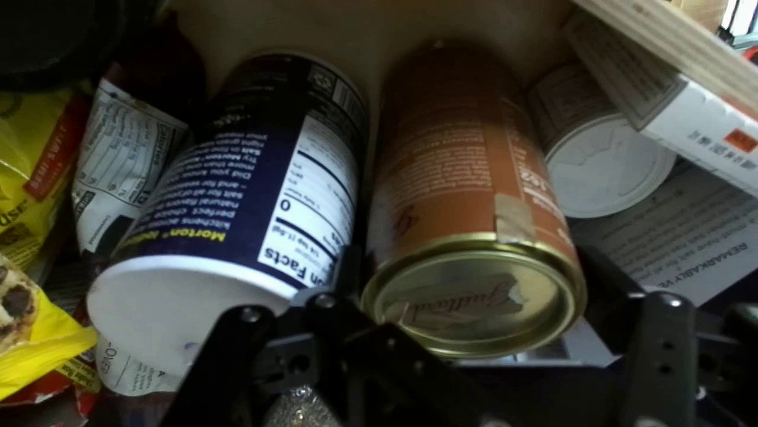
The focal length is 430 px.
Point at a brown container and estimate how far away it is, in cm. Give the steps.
Location: (456, 159)
Edge pixels: (368, 233), (548, 173)
Apparent size = √((548 − 368)² + (233 − 173)²) = 190 px
Real size ≈ 6.9 cm
Distance = focal length × real size ÷ apparent size = 430 × 6.9 ÷ 190 = 15.6 cm
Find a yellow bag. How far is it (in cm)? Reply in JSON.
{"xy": [36, 153], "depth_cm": 15.7}
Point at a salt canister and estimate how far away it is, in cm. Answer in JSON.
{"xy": [254, 159], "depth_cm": 15.8}
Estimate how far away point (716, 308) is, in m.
0.180
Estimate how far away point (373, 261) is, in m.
0.143
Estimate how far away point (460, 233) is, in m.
0.129
